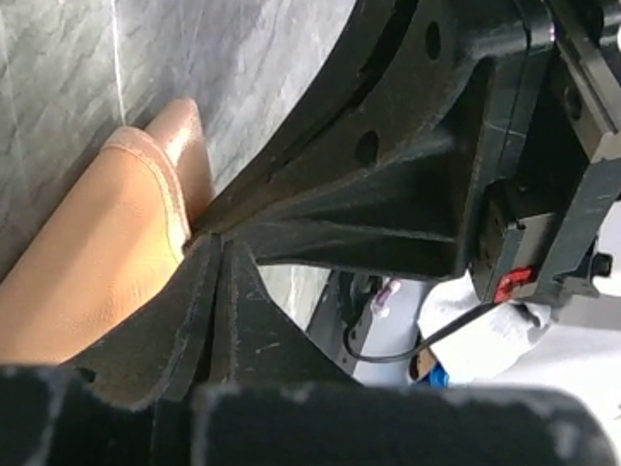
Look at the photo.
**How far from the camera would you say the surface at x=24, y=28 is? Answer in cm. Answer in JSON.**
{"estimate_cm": 14.0}

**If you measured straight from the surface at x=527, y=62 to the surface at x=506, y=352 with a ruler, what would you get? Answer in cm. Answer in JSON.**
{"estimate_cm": 79.8}

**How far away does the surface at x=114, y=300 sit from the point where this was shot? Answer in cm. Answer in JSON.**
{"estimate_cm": 16.5}

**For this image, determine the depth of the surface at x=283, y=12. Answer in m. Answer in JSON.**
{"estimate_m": 0.271}

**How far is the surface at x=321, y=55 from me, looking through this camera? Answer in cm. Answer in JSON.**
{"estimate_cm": 32.3}

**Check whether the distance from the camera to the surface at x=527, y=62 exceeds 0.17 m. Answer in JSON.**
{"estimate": false}

